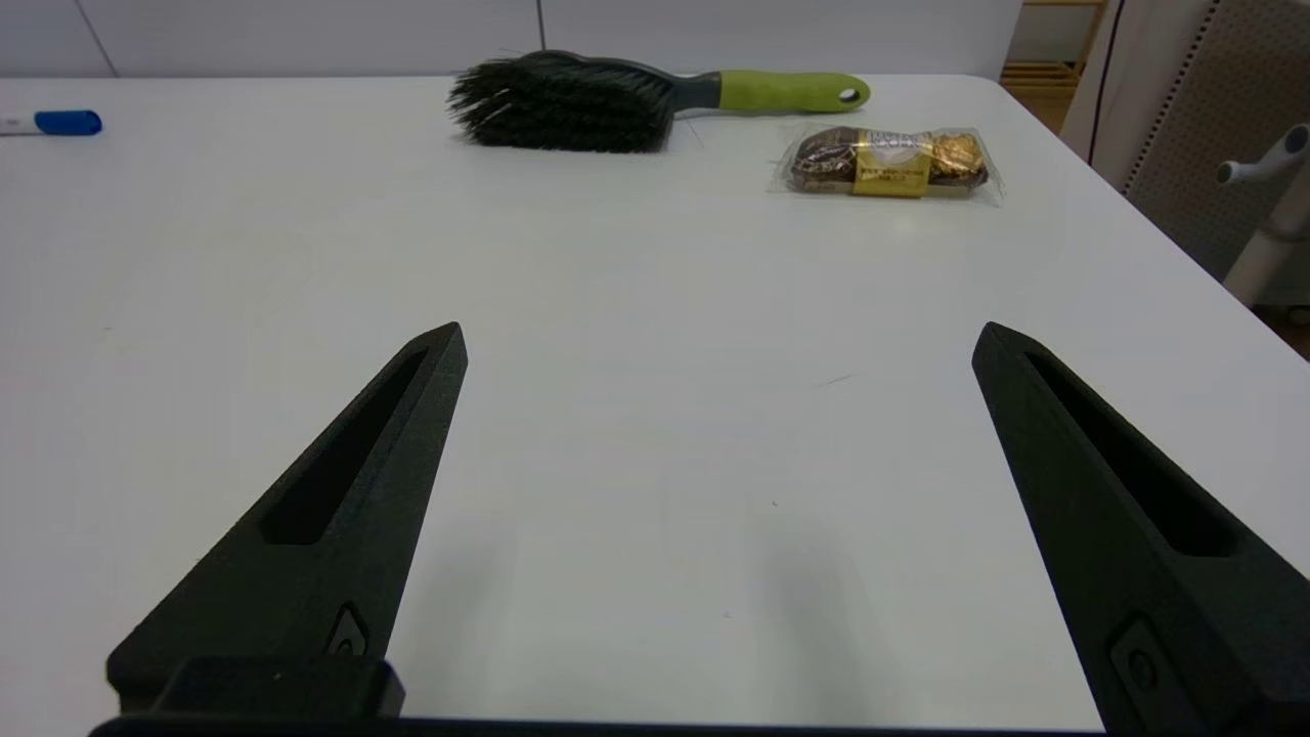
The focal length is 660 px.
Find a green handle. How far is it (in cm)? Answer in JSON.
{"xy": [757, 90], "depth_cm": 49.2}
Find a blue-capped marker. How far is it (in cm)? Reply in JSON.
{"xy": [52, 121], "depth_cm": 47.9}
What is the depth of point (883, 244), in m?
0.370
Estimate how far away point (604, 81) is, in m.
0.432
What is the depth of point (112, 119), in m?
0.511
